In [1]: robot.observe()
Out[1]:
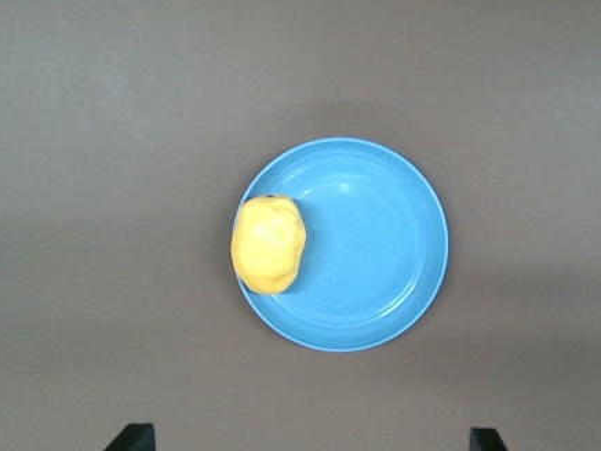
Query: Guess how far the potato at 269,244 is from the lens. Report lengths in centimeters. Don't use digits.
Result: Forty-six centimetres
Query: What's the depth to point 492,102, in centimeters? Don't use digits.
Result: Forty-eight centimetres
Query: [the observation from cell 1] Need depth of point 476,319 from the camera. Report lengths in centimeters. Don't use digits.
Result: Forty-nine centimetres
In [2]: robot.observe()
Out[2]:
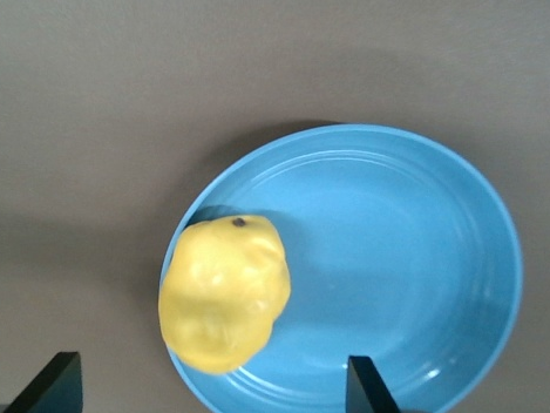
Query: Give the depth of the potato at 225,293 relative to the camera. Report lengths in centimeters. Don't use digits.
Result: Twenty centimetres
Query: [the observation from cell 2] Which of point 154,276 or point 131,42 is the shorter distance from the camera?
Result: Point 131,42
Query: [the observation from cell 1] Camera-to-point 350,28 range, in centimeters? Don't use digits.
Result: Forty-eight centimetres
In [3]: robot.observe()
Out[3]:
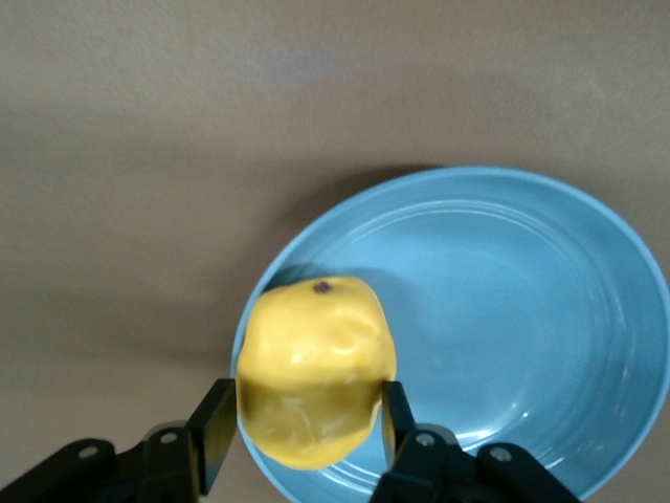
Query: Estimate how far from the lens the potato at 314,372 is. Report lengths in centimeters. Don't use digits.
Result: Fourteen centimetres
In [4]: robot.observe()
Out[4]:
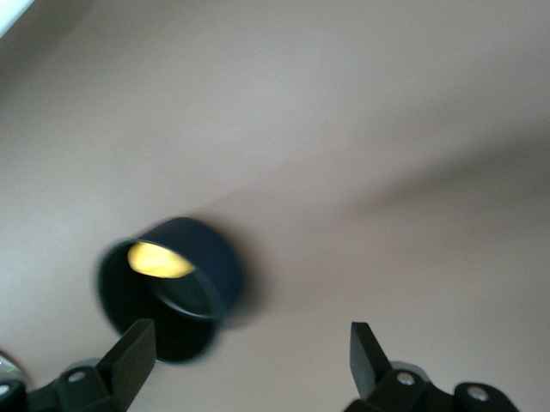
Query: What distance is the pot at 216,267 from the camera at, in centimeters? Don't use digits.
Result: Thirty-eight centimetres
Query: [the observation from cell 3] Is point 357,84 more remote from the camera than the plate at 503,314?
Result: No
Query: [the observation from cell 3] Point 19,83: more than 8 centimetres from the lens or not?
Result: Yes
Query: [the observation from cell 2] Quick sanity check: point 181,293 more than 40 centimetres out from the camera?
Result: No
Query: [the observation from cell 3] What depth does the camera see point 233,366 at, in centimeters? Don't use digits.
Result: Fifteen centimetres
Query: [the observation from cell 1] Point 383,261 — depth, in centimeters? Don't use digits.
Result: Fifty centimetres
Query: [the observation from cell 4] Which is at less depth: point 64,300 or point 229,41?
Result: Point 229,41
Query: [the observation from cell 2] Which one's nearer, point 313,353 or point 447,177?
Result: Point 447,177
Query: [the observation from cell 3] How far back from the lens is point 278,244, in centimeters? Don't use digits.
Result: Eighteen centimetres
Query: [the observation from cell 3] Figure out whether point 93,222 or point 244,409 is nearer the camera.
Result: Point 244,409
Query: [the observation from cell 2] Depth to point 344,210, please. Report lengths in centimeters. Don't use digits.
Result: Twenty-five centimetres
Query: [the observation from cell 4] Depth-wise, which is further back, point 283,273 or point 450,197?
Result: Point 283,273
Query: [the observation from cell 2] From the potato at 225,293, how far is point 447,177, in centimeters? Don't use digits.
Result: Thirteen centimetres
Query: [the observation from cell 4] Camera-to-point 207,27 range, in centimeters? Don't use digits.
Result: Thirty-four centimetres
